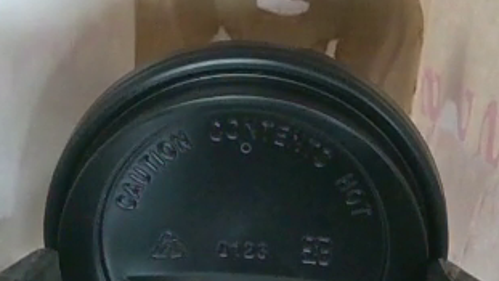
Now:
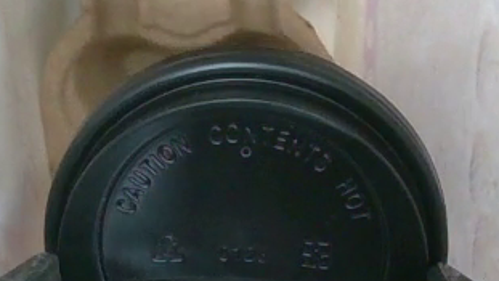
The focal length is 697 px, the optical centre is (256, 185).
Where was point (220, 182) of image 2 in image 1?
moved
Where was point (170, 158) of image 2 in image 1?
moved
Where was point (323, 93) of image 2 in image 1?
moved
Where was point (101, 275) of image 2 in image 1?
moved
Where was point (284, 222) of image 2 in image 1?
moved
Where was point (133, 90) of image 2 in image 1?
moved
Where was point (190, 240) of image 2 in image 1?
moved
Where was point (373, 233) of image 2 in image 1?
moved
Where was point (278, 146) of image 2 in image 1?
moved
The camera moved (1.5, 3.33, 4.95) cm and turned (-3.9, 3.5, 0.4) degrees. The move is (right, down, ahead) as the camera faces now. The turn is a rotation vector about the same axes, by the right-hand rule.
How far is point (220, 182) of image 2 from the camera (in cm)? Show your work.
Same point in image 1: it moved, so can't triangulate
Estimated depth ≈ 13.5 cm
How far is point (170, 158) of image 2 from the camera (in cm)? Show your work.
Same point in image 1: it moved, so can't triangulate
Estimated depth ≈ 13.5 cm
